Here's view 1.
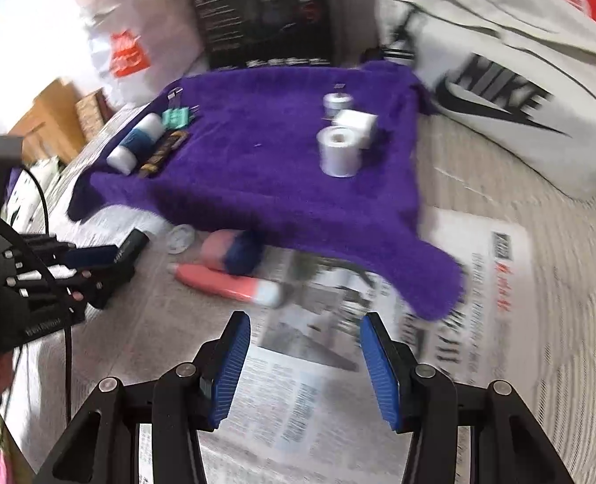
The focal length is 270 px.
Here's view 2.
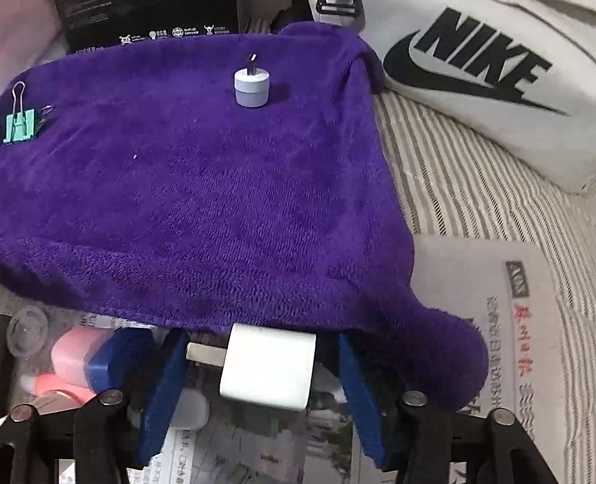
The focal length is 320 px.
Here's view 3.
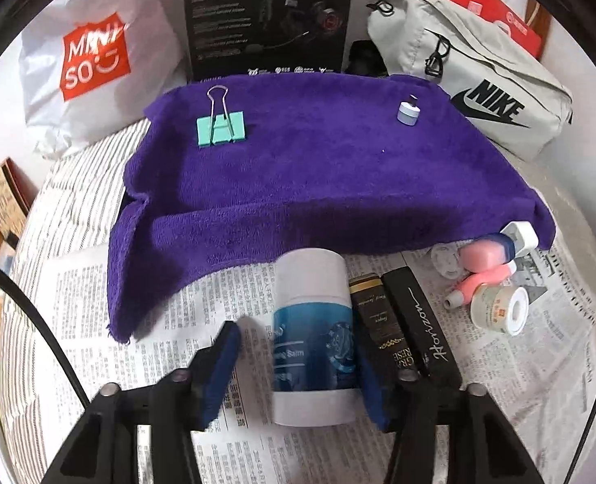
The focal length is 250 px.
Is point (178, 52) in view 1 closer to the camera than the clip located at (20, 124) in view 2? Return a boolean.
false
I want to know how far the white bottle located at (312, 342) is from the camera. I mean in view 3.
8.9 centimetres
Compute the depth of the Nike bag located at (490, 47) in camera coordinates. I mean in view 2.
15.4 centimetres
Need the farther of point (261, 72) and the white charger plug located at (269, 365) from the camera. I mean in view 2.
point (261, 72)
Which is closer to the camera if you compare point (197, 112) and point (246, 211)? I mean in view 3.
point (246, 211)
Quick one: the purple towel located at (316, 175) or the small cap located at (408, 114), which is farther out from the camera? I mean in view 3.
the small cap
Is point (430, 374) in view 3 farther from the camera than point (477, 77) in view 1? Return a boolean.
false
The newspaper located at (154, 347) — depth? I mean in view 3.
11.0 centimetres
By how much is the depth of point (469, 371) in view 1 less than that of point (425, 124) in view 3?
13.0 centimetres
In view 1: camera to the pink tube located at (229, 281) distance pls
16.5 centimetres
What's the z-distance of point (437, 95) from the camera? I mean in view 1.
22.5 centimetres
